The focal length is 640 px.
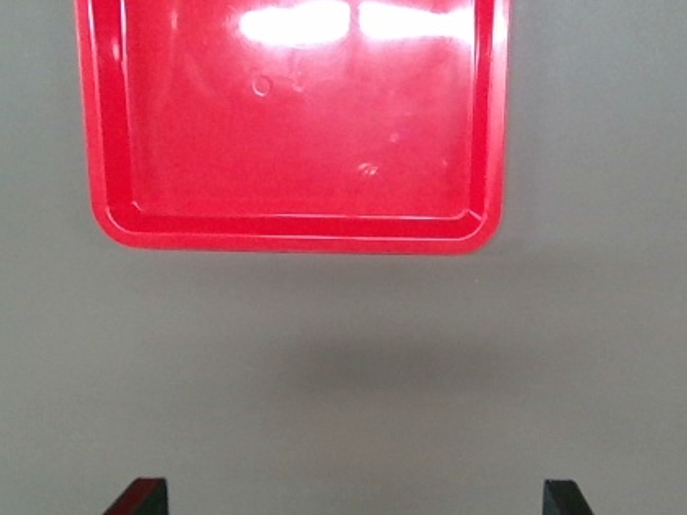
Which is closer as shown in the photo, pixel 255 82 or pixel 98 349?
pixel 255 82

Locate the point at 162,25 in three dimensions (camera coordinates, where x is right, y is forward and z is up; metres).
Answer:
(-0.144, 0.520, 0.187)

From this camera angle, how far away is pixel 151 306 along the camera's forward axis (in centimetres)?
57.3

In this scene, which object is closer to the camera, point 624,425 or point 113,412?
point 624,425

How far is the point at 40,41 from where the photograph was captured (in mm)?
533

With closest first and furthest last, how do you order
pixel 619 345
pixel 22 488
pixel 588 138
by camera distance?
pixel 588 138 → pixel 619 345 → pixel 22 488

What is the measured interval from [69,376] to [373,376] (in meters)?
0.276

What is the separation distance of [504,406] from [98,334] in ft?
1.210

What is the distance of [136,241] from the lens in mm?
534

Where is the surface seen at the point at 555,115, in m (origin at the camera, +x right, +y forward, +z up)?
(0.173, 0.505, 0.117)

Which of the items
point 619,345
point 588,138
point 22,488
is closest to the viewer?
point 588,138

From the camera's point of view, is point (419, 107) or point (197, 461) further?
point (197, 461)

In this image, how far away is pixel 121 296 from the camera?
1.883 ft

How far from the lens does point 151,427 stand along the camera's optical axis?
0.599 m

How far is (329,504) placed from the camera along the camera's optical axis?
0.599 meters

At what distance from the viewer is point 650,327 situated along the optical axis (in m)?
0.534

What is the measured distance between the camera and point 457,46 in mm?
500

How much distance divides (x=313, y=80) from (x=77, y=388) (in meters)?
0.350

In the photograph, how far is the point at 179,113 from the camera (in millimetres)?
534

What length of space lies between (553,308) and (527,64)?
207mm

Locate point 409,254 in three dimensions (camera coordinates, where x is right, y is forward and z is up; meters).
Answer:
(0.057, 0.539, 0.003)

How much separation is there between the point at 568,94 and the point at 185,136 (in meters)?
0.317

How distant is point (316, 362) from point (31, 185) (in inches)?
11.26
